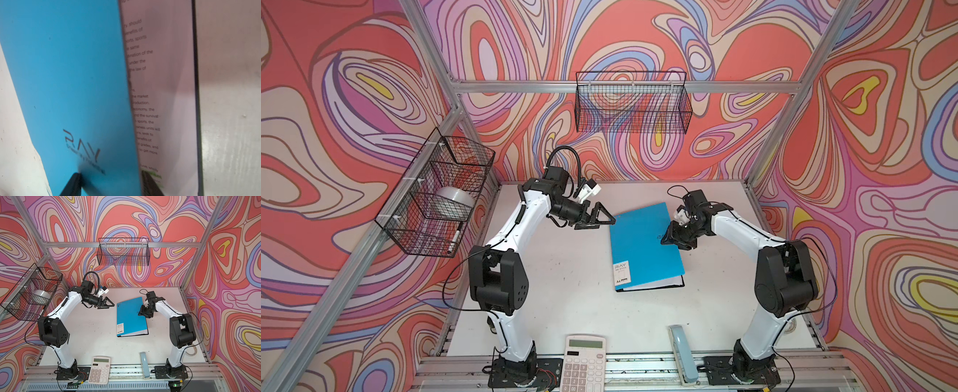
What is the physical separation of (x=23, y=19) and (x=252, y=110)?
0.596 feet

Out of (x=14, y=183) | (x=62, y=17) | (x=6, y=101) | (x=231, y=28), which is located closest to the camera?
(x=62, y=17)

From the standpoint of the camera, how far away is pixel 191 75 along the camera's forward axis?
13.4 cm

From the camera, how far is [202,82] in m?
0.133

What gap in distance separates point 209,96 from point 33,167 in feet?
1.122

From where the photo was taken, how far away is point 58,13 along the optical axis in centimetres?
6.9

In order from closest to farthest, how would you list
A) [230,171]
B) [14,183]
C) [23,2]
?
[23,2], [230,171], [14,183]

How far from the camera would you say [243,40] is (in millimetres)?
116

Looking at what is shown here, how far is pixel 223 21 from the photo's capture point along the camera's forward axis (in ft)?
0.381

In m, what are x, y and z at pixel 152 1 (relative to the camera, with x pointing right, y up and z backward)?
(0.017, 0.075, -0.126)

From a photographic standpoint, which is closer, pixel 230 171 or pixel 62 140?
pixel 62 140

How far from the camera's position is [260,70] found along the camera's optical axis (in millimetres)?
118

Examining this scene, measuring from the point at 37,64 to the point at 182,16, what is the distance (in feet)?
0.380

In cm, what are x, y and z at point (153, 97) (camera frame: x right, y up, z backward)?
(2.1, 0.1, -15.1)

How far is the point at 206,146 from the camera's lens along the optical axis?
0.486 ft

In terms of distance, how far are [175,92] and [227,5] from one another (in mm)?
68

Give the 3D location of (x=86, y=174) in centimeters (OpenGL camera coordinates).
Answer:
(-3.0, -4.8, -9.8)

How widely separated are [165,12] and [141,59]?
4.0 centimetres

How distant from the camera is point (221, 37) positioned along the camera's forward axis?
0.119m

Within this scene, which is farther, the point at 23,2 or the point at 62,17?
the point at 23,2

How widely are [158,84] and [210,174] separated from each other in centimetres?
9.3

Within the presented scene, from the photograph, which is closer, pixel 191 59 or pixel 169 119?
pixel 191 59

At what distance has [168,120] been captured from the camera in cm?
15.3
